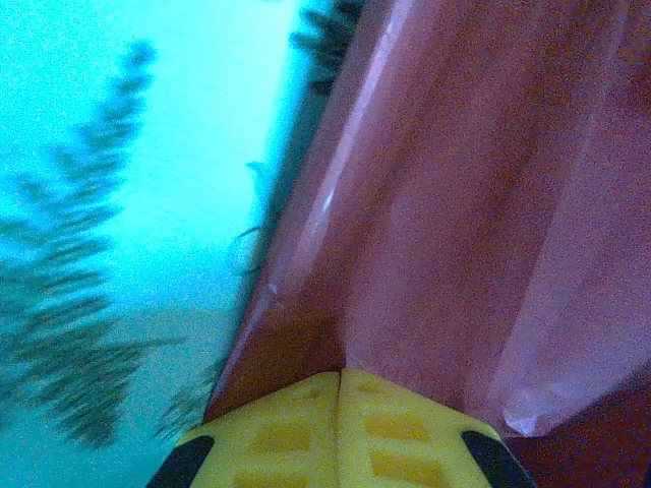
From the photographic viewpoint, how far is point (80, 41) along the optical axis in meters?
0.033

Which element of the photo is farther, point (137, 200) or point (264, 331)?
point (264, 331)

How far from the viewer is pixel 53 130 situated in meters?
0.034

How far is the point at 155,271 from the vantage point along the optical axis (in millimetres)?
48

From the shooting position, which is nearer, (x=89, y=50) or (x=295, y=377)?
(x=89, y=50)

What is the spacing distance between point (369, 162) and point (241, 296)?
29 mm

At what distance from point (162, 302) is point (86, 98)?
2.5 centimetres

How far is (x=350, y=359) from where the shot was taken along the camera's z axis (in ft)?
0.283

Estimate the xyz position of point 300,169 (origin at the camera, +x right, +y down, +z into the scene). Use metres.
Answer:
(-0.004, -0.012, 0.061)

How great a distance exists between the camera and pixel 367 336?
0.283 ft

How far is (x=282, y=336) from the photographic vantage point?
0.225 ft

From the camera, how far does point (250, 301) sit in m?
0.063

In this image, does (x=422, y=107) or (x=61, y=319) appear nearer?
(x=61, y=319)

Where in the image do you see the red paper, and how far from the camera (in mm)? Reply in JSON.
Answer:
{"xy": [458, 203], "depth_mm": 83}

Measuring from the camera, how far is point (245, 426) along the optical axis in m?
0.067

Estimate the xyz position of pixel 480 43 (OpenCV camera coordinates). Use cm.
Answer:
(2.6, -3.4, 6.7)

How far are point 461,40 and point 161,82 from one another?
0.157 ft
